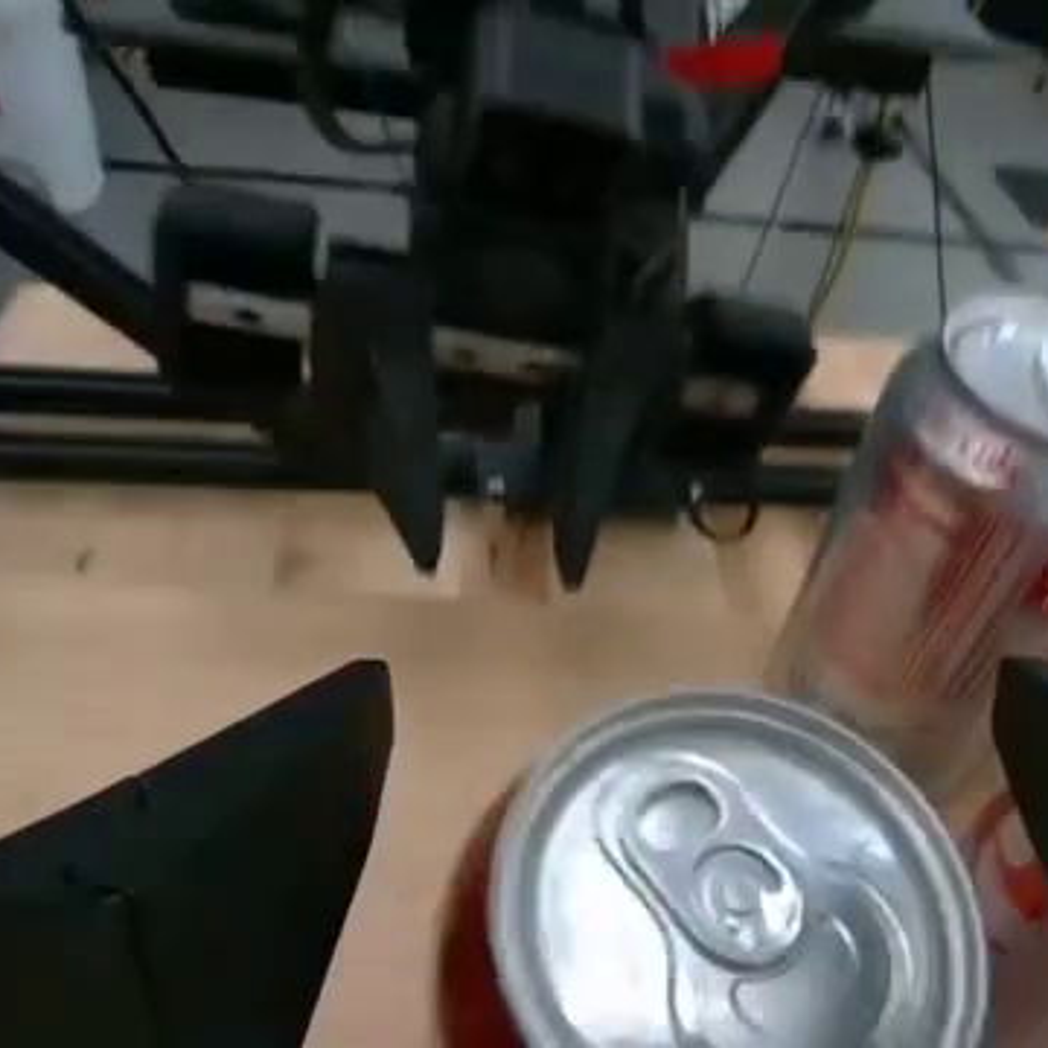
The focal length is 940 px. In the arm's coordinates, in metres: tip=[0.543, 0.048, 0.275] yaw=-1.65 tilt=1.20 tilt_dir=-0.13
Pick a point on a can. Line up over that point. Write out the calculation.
Can: pixel (732, 871)
Going straight down, the gripper lands at: (656, 848)
Offset right in the picture: about 0.010 m
Offset up in the picture: about -0.002 m
Picture right, in the arm's axes = (cos(yaw), sin(yaw)) = (cos(-1.65), sin(-1.65)) = (-0.079, -0.997)
Picture up, in the arm's axes = (-sin(yaw), cos(yaw)) = (0.997, -0.079)
Move = offset right * picture right + offset up * picture up = 0.010 * (-0.079, -0.997) + (-0.002) * (0.997, -0.079) = (-0.003, -0.010) m
Target = tip + move = (0.543, 0.048) + (-0.003, -0.010) = (0.540, 0.038) m
Distance to move = sqrt((-0.003)^2 + (-0.010)^2) = 0.010 m
Lined up already (within 0.02 m)? 0.010 < 0.02, so yes
